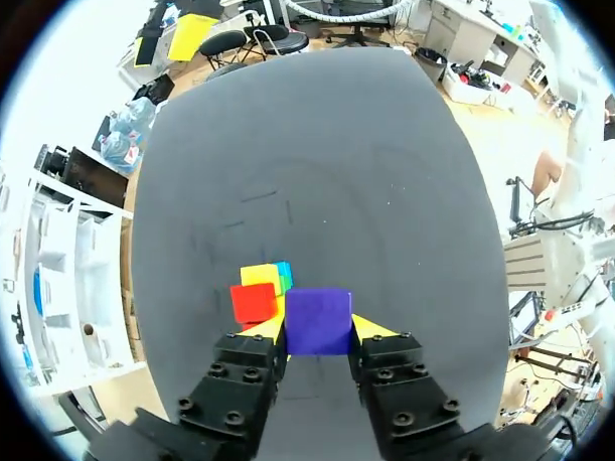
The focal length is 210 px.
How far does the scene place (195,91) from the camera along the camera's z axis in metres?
0.41

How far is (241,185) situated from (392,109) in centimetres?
29.7

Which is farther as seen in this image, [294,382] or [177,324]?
[177,324]

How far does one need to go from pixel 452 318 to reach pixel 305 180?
298 mm

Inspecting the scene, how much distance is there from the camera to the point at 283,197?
11.89 inches

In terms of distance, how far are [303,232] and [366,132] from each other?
0.19 metres

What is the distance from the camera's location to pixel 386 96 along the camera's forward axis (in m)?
0.33

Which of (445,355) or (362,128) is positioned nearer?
(445,355)

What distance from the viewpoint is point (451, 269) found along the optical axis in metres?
0.25

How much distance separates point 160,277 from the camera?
301 mm

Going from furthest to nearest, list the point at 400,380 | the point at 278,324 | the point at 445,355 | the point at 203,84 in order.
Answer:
the point at 203,84 > the point at 445,355 > the point at 278,324 > the point at 400,380

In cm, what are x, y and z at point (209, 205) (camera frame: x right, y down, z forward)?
(-15.8, -4.1, 31.6)

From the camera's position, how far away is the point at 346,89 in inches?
13.38

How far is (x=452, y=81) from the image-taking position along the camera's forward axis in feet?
3.30

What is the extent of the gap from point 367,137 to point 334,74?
0.19 meters

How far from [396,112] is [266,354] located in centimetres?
39.9

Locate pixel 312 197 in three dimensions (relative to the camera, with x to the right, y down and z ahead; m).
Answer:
(0.007, -0.046, 0.297)

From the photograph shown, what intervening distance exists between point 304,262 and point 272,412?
24.4 centimetres

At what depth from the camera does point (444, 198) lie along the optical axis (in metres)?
0.27

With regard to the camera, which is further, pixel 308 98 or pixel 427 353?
pixel 308 98

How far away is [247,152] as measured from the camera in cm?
33.0

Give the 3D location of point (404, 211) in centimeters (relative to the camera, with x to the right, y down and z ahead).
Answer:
(13.6, -2.7, 27.6)

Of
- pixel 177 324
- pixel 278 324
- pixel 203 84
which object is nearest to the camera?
pixel 278 324
